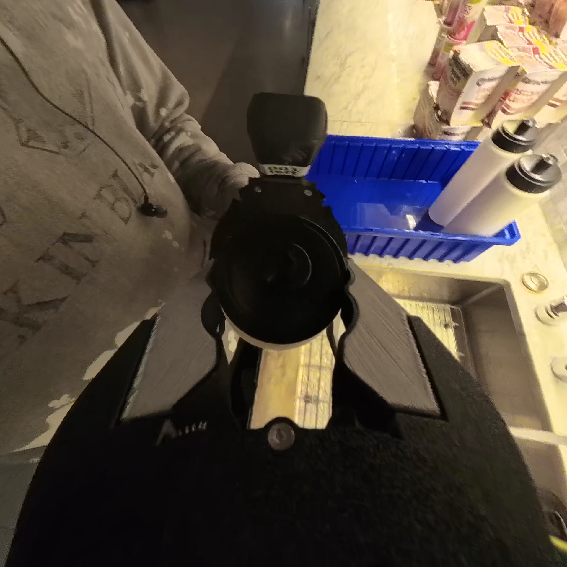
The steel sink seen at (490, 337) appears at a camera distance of 21 inches.
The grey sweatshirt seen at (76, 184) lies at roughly 7 inches from the camera.
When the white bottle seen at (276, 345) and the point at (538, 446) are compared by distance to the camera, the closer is the white bottle seen at (276, 345).
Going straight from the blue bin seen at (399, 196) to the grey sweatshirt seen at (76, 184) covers 25 inches.
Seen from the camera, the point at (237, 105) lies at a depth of 86 inches.
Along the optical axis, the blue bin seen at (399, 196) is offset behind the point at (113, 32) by 15 inches.
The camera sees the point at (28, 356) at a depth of 6 inches.
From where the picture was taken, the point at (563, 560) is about 13 inches away.
